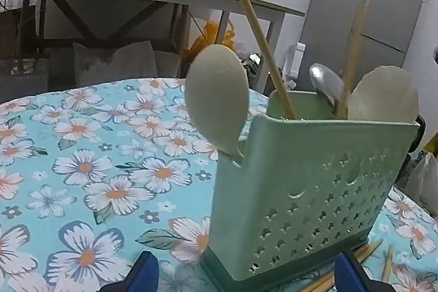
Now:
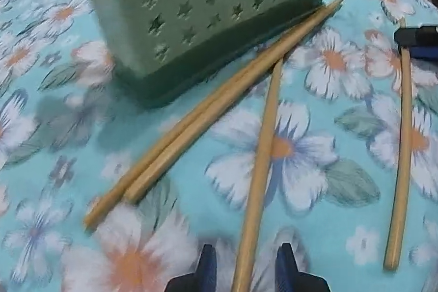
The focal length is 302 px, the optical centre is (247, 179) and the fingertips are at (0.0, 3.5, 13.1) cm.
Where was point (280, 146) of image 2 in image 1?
out of view
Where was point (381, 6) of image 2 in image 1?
[410, 244]
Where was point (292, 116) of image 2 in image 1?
out of view
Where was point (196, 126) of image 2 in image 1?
out of view
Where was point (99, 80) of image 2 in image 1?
[190, 259]
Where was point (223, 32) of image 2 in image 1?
[295, 260]
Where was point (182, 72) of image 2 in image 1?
[259, 282]
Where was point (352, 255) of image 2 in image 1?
out of view
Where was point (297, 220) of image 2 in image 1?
out of view
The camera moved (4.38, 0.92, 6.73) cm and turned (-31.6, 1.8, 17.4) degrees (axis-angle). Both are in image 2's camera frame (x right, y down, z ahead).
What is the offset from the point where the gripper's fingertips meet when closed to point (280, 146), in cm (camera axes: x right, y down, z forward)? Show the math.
Same point in image 1: out of view, so can't triangulate
Depth by eye ≈ 15.0 cm
Right of the camera = (x − centre x) × depth ÷ focal length = (280 − 247) × 15.0 ÷ 302 = 1.6 cm
Down from the camera = (y − centre y) × depth ÷ focal length = (146 − 179) × 15.0 ÷ 302 = -1.6 cm
Offset = (right, down, depth) − fingertips = (1.6, -1.6, 15.0) − (0.0, 3.5, 13.1) = (1.6, -5.1, 1.9) cm
Is that point where the fingertips would close? no
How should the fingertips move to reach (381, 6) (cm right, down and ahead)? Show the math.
Same point in image 1: (410, 244)
Lens distortion: too large to triangulate
Depth by eye ≈ 23.5 cm
Right of the camera ≈ 12.9 cm
Down from the camera ≈ -16.7 cm
Offset = (right, down, depth) − fingertips = (12.9, -16.7, 23.5) − (0.0, 3.5, 13.1) = (12.9, -20.2, 10.4) cm
Is that point where the fingertips would close? no
